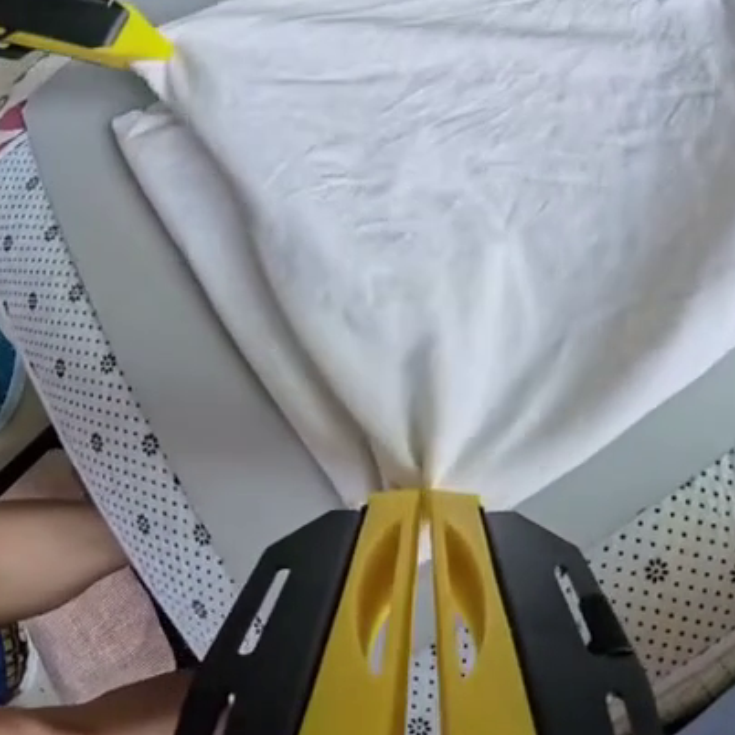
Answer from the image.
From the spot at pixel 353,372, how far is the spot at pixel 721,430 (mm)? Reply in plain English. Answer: Taking depth into account, the spot at pixel 353,372 and the spot at pixel 721,430 are 220 mm apart.
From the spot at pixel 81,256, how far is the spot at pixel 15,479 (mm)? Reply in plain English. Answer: Taking depth into account, the spot at pixel 81,256 and the spot at pixel 15,479 are 1132 mm apart.
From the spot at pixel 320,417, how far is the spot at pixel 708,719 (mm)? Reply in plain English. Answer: Taking depth into account, the spot at pixel 320,417 and the spot at pixel 708,719 are 305 mm apart.
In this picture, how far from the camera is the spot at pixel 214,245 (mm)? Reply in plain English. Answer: Seen from the camera, the spot at pixel 214,245 lies at a depth of 338 mm.
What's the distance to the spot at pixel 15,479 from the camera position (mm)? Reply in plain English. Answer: In camera coordinates, the spot at pixel 15,479 has a depth of 1199 mm.
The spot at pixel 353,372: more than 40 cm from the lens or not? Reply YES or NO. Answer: NO.
